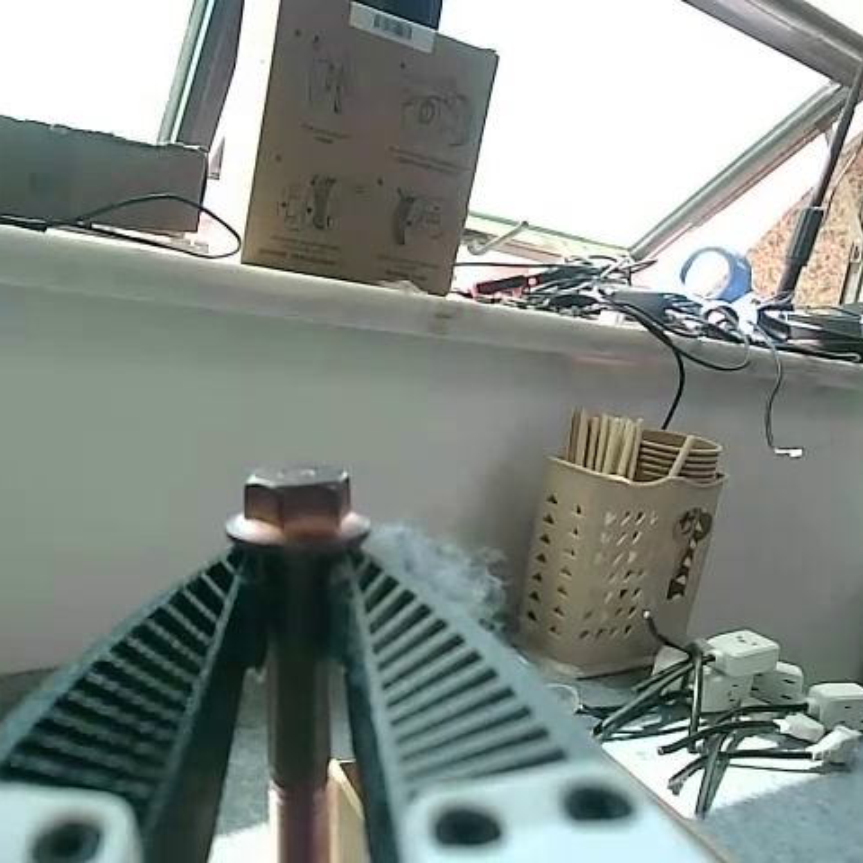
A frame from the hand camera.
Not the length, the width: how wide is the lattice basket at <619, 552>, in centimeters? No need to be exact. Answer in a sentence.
I'd estimate 15 centimeters.
